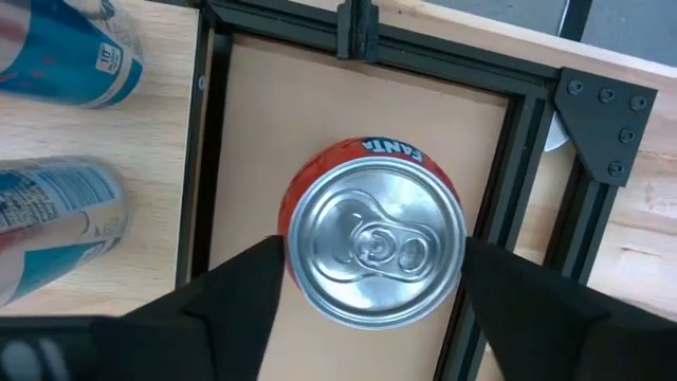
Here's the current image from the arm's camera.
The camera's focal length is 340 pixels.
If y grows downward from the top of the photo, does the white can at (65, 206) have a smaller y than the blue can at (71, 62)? No
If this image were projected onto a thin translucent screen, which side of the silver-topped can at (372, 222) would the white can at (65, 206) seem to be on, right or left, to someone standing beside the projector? Left
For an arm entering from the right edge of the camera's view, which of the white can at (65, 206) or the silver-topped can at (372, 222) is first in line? The silver-topped can
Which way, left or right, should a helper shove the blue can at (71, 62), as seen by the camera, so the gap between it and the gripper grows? Left
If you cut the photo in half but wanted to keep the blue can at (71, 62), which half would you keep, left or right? Left
